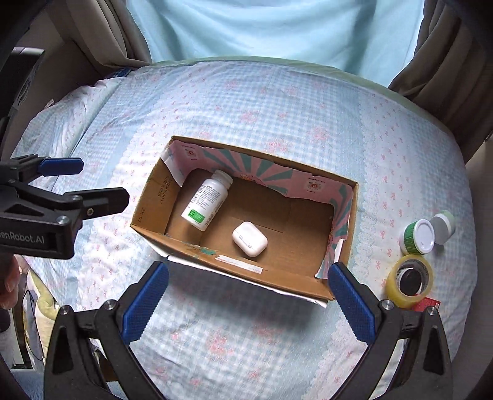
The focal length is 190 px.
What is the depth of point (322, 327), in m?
0.261
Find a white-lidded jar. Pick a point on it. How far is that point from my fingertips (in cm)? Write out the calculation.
Where the fingertips would meet: at (247, 261), depth: about 12.9 cm
White-lidded jar: at (211, 195), depth: about 30.8 cm
Forward = object depth - fingertip depth = 30.8 - 12.9 = 17.9 cm
Right of the fingertips: about -5.8 cm
Down from the fingertips: about -6.0 cm
Straight-line distance = sqrt(forward^2 + right^2 + down^2) = sqrt(17.9^2 + (-5.8)^2 + (-6.0)^2) = 19.7 cm
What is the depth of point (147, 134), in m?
0.440
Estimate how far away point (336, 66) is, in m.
0.589
